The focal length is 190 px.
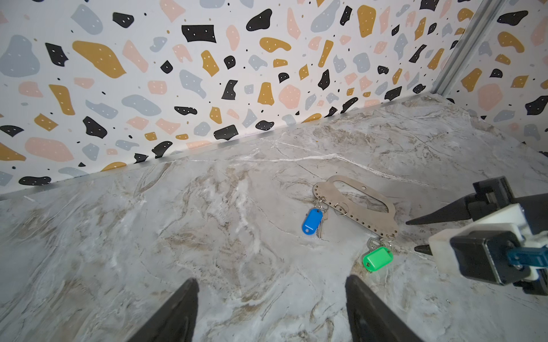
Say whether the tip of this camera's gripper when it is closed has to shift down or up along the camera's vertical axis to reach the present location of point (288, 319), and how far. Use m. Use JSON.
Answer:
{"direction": "down", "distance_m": 0.115}

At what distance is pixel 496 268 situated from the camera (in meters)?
0.135

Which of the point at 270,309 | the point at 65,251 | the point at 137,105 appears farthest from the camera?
the point at 137,105

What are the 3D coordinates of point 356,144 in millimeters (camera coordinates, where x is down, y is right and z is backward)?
(-77, 200, -442)

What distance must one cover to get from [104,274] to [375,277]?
395 mm

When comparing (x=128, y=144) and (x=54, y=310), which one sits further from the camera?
(x=128, y=144)

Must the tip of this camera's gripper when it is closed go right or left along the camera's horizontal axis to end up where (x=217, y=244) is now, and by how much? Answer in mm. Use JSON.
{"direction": "left", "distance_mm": 83}

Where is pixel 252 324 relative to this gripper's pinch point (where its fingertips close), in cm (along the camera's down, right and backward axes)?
(12.0, -2.1, -14.8)

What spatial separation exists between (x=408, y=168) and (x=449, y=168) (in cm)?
8.2

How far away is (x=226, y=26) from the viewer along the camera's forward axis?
1.099 ft

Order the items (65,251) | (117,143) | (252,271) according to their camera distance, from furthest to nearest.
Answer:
(117,143) → (65,251) → (252,271)

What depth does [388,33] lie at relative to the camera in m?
0.440

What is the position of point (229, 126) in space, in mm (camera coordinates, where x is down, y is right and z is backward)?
(-123, -100, -469)

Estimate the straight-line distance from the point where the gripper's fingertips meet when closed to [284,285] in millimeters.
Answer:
196

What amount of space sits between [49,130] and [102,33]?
200 mm

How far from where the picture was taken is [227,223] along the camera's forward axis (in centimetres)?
32.8

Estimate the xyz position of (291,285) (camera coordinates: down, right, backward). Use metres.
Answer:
(0.138, 0.030, -0.268)

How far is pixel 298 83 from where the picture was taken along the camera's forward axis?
454 millimetres

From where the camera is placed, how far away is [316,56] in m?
0.423

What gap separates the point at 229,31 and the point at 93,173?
15.73 inches

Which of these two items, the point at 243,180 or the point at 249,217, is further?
the point at 243,180

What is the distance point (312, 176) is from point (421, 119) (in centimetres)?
35.2

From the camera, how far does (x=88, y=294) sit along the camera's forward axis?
0.267 metres

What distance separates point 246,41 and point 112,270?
42.3 cm

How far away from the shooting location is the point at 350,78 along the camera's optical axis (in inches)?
19.27

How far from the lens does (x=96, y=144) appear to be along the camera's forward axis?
38.9 cm

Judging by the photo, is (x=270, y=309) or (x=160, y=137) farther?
(x=160, y=137)
